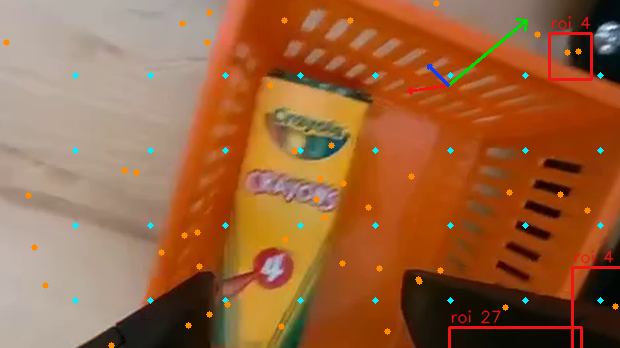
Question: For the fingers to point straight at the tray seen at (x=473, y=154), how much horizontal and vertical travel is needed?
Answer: 6.4 cm right and 2.2 cm up to line up with the tray seen at (x=473, y=154).

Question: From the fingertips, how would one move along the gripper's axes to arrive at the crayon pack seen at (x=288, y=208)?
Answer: Move 0.6 cm left, 1.0 cm up and 3.4 cm forward.

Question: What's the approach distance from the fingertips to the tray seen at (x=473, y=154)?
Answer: 6.1 cm ahead.

